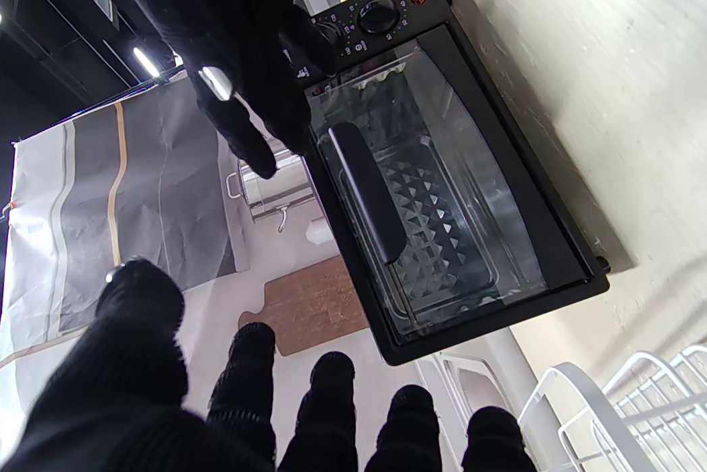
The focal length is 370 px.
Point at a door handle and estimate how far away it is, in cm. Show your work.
Location: (368, 191)
Edge pixels: (342, 122), (398, 257)
Size in pixels = sqrt((398 - 342)^2 + (257 - 122)^2) = 146 px
True size: about 12.8 cm
Distance = focal length * true size / size in pixels = 370 * 12.8 / 146 = 32.4 cm
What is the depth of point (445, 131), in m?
0.321
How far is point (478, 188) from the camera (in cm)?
30.6
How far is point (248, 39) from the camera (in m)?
0.202
